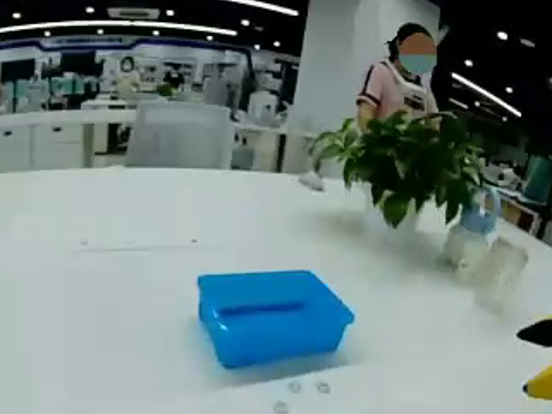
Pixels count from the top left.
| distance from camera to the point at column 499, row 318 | 23.4in |
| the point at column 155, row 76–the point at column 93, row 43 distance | 44.9in |
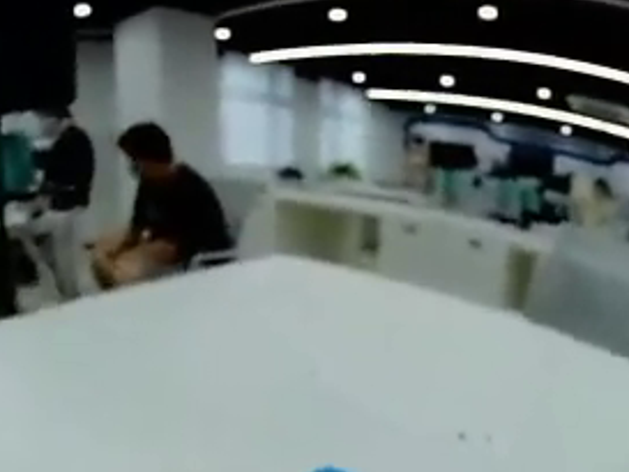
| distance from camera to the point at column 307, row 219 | 143.0in |
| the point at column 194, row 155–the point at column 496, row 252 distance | 100.4in |
